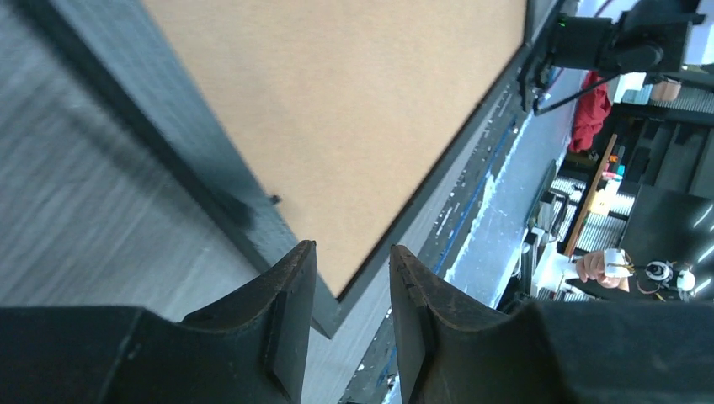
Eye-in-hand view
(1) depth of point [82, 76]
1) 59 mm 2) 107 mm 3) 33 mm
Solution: 2
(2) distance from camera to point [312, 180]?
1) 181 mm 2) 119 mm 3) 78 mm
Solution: 1
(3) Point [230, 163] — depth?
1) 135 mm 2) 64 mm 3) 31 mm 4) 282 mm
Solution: 1
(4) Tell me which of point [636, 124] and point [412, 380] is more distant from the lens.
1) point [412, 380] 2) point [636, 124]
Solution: 2
